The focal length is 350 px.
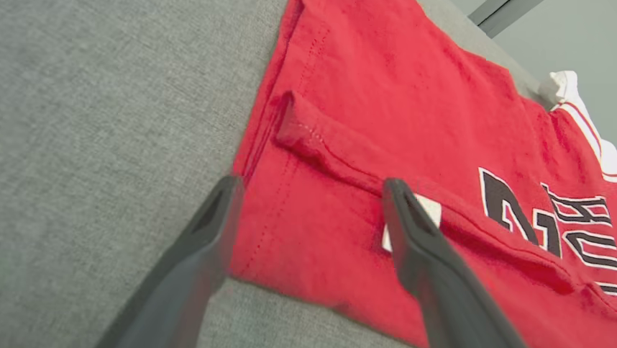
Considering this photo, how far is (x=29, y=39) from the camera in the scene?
0.12 metres

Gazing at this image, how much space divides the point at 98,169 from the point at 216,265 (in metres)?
0.07

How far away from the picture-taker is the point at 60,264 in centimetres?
10.5

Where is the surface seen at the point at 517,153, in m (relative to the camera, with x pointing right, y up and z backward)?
(0.148, 0.015, -0.249)

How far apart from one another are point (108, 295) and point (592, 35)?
891 millimetres

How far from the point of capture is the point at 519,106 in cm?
25.9

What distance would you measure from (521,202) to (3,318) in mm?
271

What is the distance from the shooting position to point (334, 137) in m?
0.15

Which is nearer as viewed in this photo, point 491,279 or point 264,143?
point 264,143

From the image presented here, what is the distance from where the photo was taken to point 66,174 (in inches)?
4.45

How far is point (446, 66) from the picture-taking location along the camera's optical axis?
0.24 meters

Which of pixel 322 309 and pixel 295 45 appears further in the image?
pixel 295 45

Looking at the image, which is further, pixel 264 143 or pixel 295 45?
pixel 295 45

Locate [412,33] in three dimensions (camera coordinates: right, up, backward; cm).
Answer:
(7.0, 9.5, -23.5)

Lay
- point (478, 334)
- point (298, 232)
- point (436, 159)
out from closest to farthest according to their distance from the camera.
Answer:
point (478, 334) → point (298, 232) → point (436, 159)

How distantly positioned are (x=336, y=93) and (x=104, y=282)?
131mm

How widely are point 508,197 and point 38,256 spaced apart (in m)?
0.24

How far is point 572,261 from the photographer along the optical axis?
0.775 ft

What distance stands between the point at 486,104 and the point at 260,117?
0.18 metres

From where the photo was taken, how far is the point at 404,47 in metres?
0.23

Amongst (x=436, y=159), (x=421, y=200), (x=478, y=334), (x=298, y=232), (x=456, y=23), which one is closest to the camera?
(x=478, y=334)

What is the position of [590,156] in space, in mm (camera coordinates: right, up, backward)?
(241, 15, -297)

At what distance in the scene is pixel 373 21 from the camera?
0.724ft
